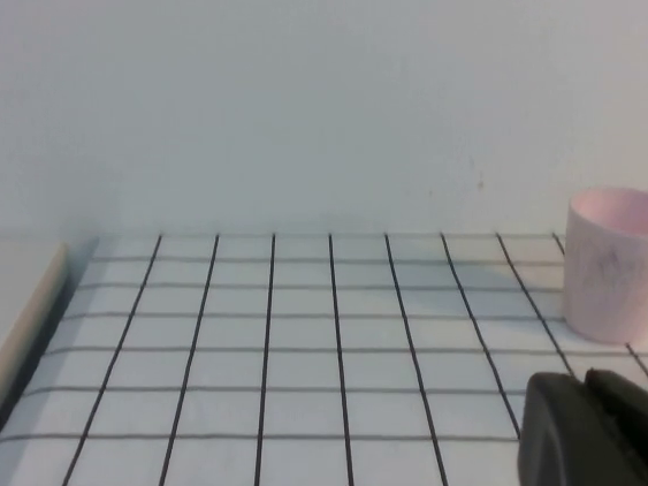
**How far is the spot at pixel <629, 427> from where the picture was taken?
A: 17.3 cm B: 9.4 cm C: 5.1 cm D: 32.1 cm**
B

**What is the distance between the camera and the spot at pixel <279, 289>?
A: 30.0 cm B: 85.4 cm C: 50.6 cm**
C

**What is the range offset of the spot at pixel <244, 210> behind the spot at pixel <45, 473>?
A: 21.6 cm B: 43.9 cm**
A

**the depth at the spot at pixel <556, 120>?
A: 25.7 cm B: 53.7 cm**
B

**What is the depth value of the spot at pixel <205, 145>?
A: 53.6 cm B: 28.0 cm**
A

**From the viewpoint of this shot, is the spot at pixel <533, 209> under 30 cm away?
A: No B: Yes**
A

**What is the true 3D distance from the spot at pixel <556, 120> to the spot at pixel <533, 209>?
A: 7.6 cm B: 5.2 cm**
A

